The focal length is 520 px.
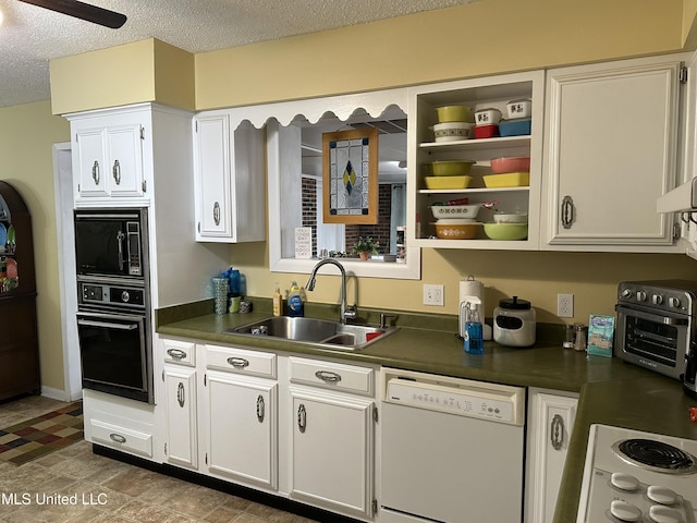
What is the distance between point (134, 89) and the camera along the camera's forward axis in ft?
9.42

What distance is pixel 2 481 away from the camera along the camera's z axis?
9.78 feet

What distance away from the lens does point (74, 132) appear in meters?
3.17

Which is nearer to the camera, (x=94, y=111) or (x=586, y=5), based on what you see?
(x=586, y=5)

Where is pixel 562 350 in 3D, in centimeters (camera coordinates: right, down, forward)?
(97, 40, 236)

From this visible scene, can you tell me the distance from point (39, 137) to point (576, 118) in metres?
3.97

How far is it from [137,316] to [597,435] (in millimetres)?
2477

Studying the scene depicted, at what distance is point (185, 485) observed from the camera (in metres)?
2.95

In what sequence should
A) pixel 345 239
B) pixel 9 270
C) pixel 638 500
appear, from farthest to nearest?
pixel 345 239 > pixel 9 270 > pixel 638 500

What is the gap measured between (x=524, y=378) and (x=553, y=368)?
15 centimetres

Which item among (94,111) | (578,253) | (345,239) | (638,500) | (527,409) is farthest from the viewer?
(345,239)

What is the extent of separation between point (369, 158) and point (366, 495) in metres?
1.83

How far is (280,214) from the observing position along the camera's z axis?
329cm

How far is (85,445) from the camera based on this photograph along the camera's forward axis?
136 inches

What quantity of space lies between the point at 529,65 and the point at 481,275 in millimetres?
1019

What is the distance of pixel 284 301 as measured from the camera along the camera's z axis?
323cm

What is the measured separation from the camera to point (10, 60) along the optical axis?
3.13m

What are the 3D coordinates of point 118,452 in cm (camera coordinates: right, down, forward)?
(-143, 119, 325)

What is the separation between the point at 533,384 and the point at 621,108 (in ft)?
3.77

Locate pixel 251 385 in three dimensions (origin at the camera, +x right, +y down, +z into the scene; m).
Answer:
(-0.50, 0.63, 2.68)

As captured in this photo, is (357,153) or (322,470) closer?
(322,470)

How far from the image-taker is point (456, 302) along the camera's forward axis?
2756 mm

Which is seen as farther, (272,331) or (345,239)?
(345,239)
